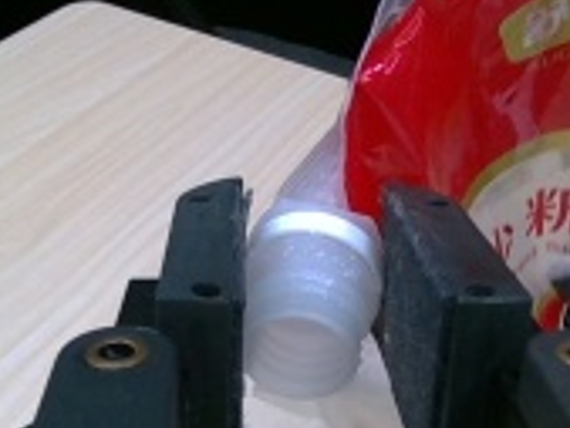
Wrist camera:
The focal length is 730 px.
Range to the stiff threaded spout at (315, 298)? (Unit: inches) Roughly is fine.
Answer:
4 in
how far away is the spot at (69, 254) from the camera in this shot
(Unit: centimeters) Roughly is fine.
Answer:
38 cm
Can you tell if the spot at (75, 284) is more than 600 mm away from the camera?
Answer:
No
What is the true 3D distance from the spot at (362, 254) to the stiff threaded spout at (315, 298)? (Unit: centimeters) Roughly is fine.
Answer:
1 cm
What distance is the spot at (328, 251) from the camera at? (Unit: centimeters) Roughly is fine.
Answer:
10 cm
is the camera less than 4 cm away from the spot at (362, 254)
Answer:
No
